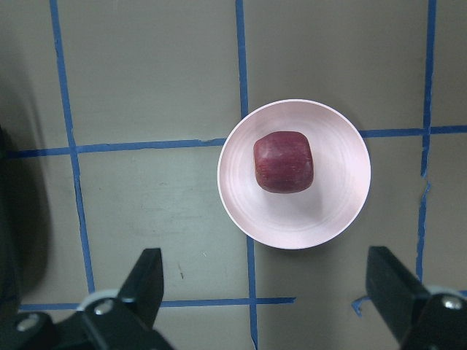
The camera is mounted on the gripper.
By true physical size, the smaller of the apple and the plate at (303, 219) is the apple.
To get the plate at (303, 219) to the position of the apple at (282, 152), move it in camera terms 1.6 inches left, 3.4 inches up and 3.4 inches back.
